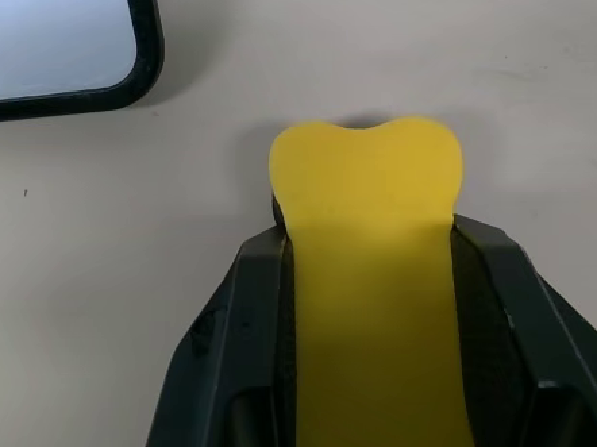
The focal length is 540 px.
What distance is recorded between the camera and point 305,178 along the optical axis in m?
0.091

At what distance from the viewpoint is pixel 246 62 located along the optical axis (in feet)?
0.366

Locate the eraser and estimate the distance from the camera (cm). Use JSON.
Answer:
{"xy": [373, 312], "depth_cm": 8.6}

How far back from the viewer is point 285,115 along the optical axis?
0.112 metres

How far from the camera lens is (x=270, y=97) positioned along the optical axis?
0.367 feet

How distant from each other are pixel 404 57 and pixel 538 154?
1.38 inches

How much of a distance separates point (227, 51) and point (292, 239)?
0.157 ft

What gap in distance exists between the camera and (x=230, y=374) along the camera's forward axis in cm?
6.3

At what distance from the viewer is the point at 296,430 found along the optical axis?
0.075 metres

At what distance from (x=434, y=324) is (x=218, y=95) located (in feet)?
0.211

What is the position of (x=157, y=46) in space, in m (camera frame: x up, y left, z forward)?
(0.035, 0.028, 0.103)

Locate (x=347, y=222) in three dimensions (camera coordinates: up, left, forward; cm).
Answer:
(0.0, -0.8, 8.9)

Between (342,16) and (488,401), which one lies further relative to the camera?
(342,16)

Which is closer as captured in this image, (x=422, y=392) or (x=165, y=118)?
(x=422, y=392)

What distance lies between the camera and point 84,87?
106 mm

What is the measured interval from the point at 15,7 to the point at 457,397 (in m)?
0.105

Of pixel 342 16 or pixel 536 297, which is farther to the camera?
pixel 342 16

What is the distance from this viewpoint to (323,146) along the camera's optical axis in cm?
9.2
